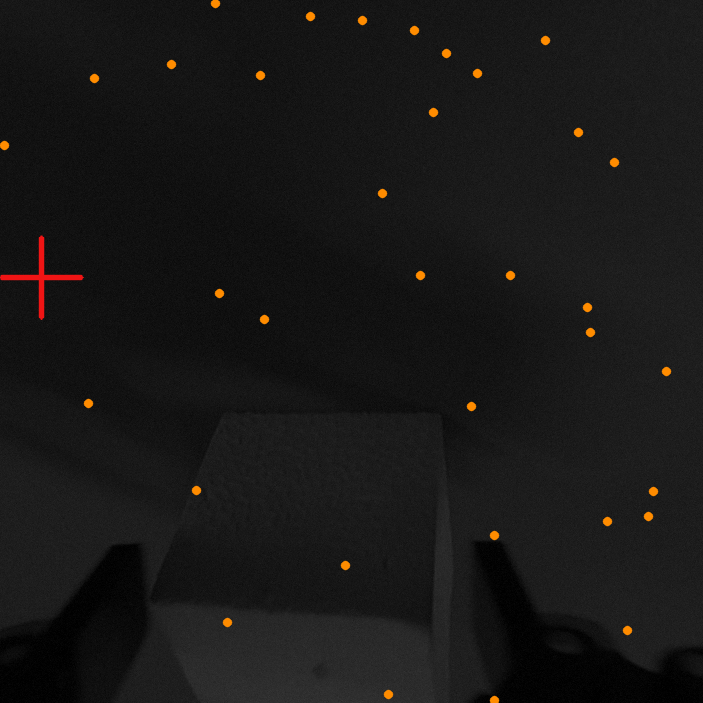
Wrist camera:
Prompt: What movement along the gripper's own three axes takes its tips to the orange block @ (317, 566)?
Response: 0.3 cm to the right, 1.4 cm up and 2.5 cm back

